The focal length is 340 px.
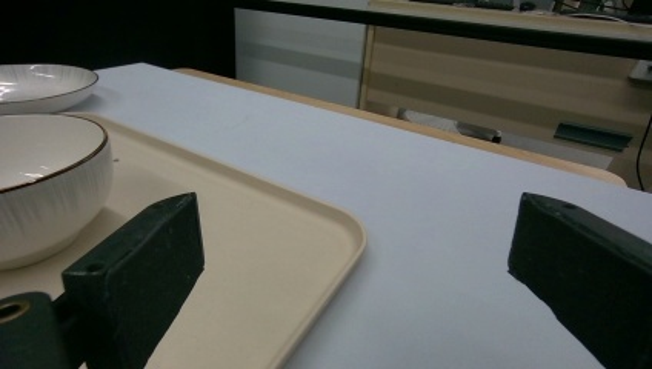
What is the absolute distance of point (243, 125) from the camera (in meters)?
0.410

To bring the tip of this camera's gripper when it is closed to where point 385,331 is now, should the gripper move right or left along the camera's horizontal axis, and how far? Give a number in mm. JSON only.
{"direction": "right", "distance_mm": 22}

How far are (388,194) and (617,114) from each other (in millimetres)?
1205

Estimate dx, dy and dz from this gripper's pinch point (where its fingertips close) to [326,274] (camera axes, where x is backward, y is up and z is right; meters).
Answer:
(-0.091, -0.048, -0.008)

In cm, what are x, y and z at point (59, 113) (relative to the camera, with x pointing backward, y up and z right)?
(-39.3, 8.4, -31.5)

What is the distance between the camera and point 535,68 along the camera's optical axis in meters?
1.132

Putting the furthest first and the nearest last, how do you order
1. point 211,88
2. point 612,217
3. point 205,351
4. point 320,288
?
1. point 211,88
2. point 612,217
3. point 320,288
4. point 205,351

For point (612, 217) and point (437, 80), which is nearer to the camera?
point (612, 217)

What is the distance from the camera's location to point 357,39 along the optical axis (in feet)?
4.743

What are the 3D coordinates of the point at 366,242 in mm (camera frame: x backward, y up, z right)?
(-234, -41, 29)

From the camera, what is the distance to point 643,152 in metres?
1.079

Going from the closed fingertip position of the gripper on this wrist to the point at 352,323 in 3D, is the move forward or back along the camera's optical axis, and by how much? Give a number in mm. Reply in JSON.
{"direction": "forward", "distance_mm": 64}

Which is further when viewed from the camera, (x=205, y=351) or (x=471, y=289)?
(x=471, y=289)

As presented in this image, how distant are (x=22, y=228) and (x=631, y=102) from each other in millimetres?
1440

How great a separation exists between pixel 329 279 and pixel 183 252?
0.131 m

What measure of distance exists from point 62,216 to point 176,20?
1.374 metres

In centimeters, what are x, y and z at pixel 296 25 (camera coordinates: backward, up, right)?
(-157.8, 75.2, -13.9)

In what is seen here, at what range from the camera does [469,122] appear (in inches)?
52.18

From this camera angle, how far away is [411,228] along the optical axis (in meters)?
0.252

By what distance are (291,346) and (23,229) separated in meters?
0.145

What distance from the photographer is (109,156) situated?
0.661 ft

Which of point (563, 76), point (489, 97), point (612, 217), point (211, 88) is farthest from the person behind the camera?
point (489, 97)

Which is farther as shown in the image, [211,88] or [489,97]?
[489,97]

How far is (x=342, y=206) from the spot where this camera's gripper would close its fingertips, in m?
0.158

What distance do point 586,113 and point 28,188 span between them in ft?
4.642

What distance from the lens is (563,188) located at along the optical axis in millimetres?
323

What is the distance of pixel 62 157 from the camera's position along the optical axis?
0.236 meters
